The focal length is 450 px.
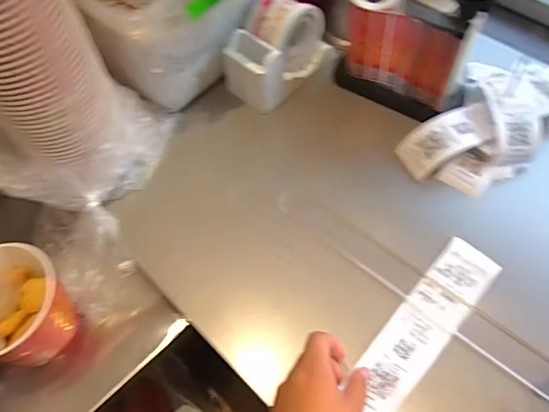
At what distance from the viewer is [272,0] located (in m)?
0.606

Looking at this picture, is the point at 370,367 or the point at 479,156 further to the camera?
the point at 479,156

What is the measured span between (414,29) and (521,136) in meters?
0.181

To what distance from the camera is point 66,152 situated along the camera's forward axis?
1.763 ft

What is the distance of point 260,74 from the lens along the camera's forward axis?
59.6cm

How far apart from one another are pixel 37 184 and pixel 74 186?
0.133ft

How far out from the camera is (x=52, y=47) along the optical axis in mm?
455

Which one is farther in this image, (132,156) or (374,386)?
(132,156)

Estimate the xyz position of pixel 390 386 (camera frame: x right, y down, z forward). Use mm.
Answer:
(112, 173, 441)

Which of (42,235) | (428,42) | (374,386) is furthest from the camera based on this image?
(42,235)

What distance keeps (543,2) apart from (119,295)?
76.1 centimetres

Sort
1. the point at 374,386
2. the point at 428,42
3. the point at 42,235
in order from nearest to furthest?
1. the point at 374,386
2. the point at 428,42
3. the point at 42,235

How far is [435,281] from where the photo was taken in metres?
0.502

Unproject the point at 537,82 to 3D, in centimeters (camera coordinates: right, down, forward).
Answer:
(34.0, -15.9, 59.3)

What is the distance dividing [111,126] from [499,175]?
47.6 cm

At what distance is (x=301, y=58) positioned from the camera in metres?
0.656

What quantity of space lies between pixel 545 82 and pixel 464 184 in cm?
18.2

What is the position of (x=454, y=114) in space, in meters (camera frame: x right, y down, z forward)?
(0.224, -0.115, 0.569)

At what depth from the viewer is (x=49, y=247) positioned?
590 millimetres

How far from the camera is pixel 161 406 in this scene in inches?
42.81

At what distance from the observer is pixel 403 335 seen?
18.69 inches

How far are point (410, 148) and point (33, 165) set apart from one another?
0.461 metres

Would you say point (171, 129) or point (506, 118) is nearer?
point (506, 118)
